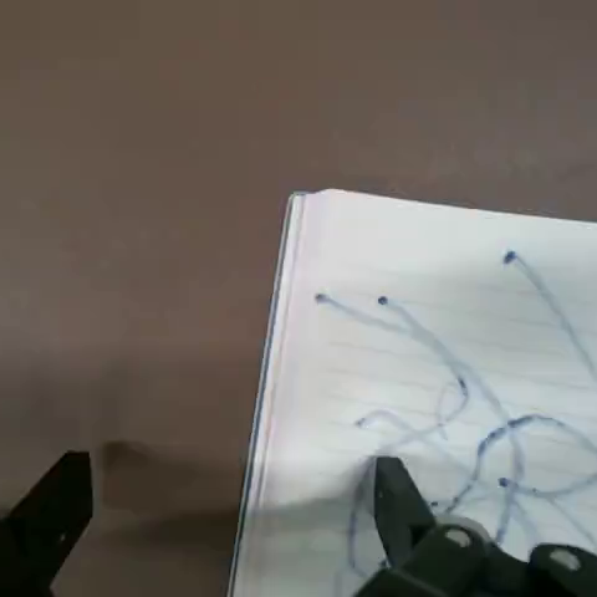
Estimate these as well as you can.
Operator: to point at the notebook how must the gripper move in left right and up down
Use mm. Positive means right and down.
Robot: [+72, -40]
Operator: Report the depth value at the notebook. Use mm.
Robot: 143
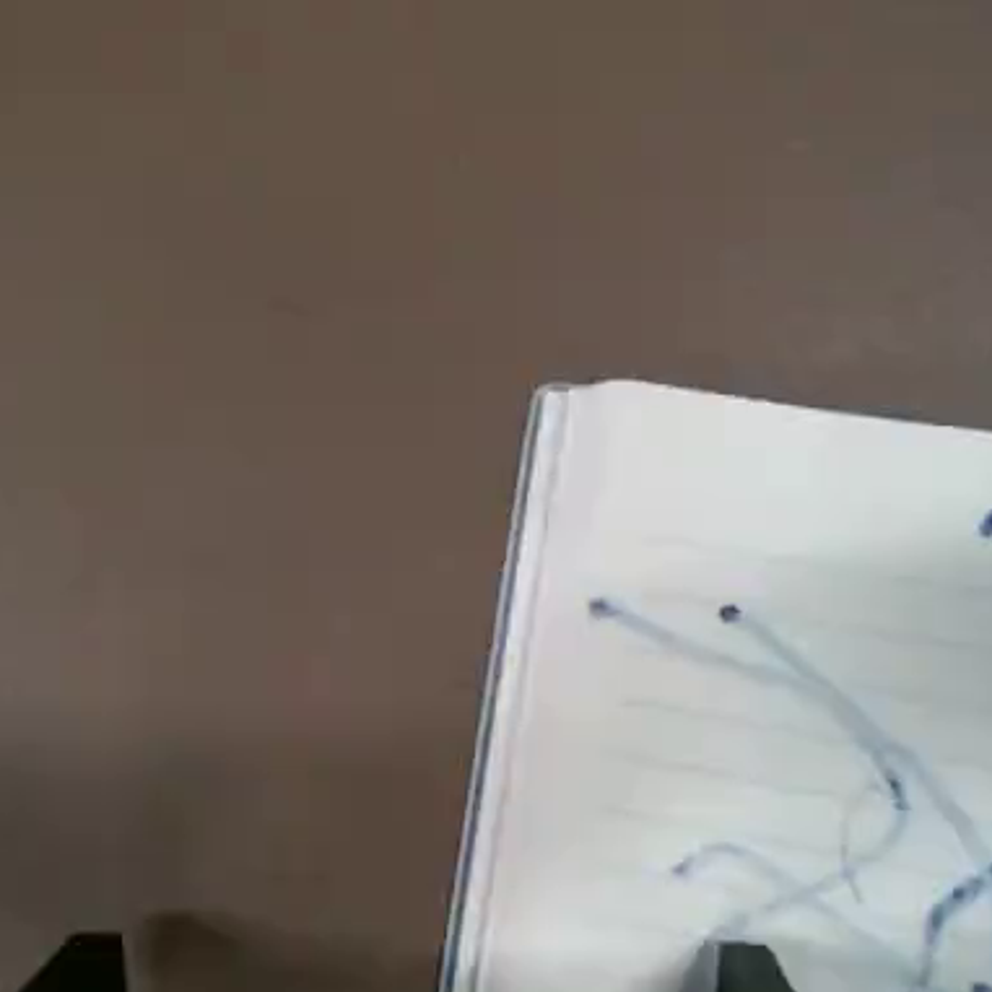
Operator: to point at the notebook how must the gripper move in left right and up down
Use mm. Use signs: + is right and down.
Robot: [+72, -40]
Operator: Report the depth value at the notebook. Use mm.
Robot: 143
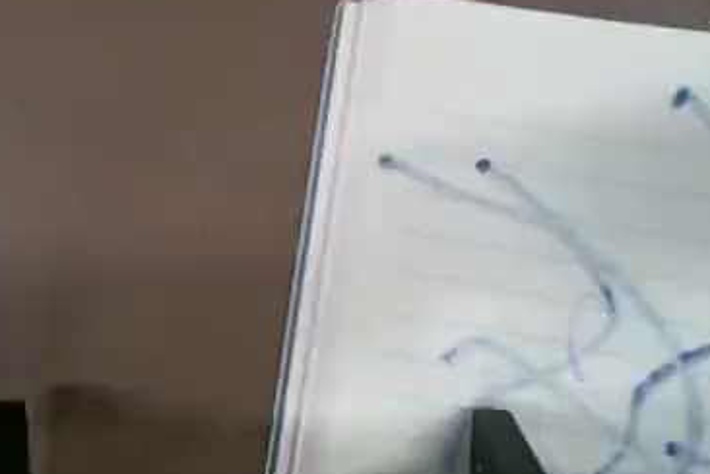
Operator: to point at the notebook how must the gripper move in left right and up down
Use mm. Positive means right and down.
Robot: [+71, -40]
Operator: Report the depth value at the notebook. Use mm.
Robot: 144
